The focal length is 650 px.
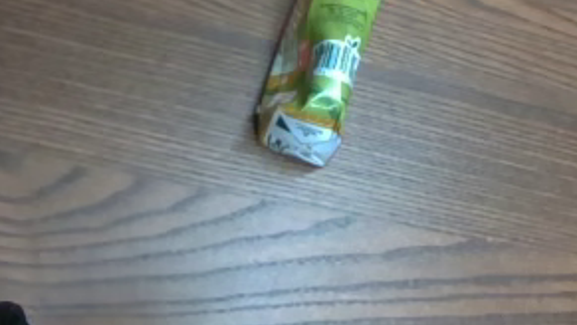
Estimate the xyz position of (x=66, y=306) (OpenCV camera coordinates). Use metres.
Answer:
(-0.104, 0.067, 0.323)

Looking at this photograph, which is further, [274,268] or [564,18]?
[564,18]

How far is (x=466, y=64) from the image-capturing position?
0.388 m

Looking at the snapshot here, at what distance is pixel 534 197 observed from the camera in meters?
0.376

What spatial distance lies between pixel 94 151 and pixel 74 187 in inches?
0.79

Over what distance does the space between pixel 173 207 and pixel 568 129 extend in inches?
9.57

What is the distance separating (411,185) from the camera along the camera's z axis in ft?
1.196

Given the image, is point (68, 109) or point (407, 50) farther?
point (407, 50)

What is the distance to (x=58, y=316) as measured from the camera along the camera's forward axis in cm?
32.2

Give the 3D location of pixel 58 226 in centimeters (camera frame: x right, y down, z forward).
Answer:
(-11.1, 3.1, 33.0)

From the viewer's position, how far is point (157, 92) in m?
0.353

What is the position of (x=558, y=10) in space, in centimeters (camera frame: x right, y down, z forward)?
(18.1, -10.2, 40.9)

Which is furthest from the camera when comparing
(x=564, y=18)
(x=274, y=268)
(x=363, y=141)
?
(x=564, y=18)

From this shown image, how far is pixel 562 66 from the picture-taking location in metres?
0.400

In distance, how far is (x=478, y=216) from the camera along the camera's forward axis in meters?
0.367

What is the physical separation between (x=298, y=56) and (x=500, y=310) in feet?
0.592

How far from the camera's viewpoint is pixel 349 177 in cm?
35.9

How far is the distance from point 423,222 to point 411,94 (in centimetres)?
7.6

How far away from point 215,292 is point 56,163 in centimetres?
10.2

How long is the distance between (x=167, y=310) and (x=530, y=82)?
9.95 inches

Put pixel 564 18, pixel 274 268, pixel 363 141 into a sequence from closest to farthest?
pixel 274 268, pixel 363 141, pixel 564 18

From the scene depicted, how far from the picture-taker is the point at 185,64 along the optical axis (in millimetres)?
359

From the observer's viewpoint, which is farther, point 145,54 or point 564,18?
point 564,18
